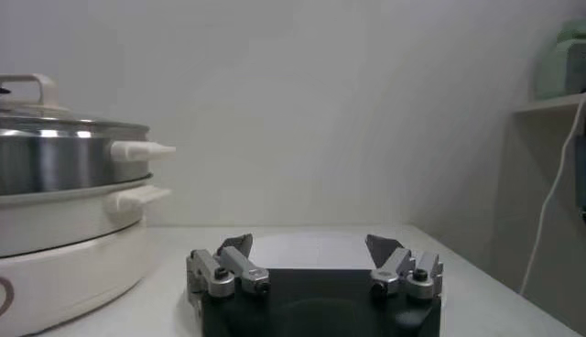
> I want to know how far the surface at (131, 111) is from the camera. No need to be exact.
The surface at (131, 111) sits about 686 mm away.
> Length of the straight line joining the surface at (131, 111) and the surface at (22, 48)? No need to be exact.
Roughly 272 mm in a straight line.
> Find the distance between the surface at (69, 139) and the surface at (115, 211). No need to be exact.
Best guess: 92 mm.
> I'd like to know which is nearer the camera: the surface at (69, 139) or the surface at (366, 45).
The surface at (69, 139) is closest.
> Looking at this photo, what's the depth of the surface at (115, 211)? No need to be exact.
The surface at (115, 211) sits about 344 mm away.
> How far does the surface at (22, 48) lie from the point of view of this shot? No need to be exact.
Its depth is about 668 mm.
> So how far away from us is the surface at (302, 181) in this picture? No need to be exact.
Looks like 719 mm.
